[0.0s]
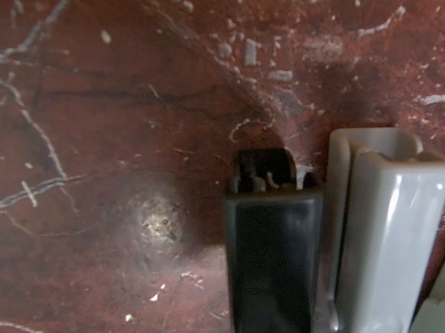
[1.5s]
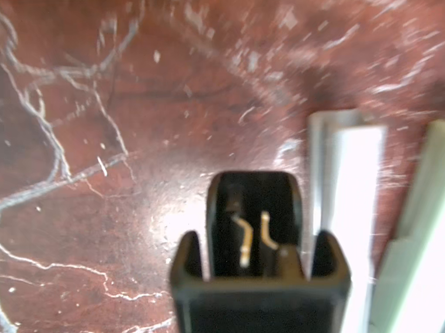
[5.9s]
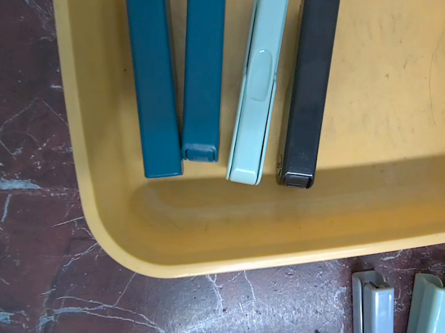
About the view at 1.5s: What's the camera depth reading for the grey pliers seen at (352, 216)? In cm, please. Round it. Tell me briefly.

12cm from the camera.

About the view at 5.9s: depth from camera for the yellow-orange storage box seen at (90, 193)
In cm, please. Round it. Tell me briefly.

About 18cm.

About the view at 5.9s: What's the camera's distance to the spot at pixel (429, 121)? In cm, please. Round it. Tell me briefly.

Maybe 26cm.

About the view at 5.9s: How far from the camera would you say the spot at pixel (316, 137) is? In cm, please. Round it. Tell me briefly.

The depth is 22cm.

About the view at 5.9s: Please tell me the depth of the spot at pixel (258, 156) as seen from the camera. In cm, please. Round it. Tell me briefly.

About 22cm.

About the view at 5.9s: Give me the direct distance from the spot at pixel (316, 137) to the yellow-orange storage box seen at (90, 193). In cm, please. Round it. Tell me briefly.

Somewhere around 16cm.

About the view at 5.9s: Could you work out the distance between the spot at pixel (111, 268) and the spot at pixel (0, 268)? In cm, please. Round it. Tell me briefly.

~9cm

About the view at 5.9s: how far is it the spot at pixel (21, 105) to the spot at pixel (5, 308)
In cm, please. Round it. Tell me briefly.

I'd say 16cm.

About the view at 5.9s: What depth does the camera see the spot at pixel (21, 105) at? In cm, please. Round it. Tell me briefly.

Approximately 25cm.

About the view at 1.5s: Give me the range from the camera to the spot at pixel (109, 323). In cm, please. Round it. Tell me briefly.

I'd say 18cm.

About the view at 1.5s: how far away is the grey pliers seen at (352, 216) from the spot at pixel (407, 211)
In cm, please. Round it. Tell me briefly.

Around 5cm, point to point.

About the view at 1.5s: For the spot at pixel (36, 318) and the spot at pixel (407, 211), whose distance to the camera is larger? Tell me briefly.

The spot at pixel (36, 318) is further away.

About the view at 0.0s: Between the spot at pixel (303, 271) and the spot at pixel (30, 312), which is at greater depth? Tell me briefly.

The spot at pixel (30, 312) lies farther out.

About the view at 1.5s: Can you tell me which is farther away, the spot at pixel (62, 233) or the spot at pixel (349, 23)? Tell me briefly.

The spot at pixel (62, 233), by depth.

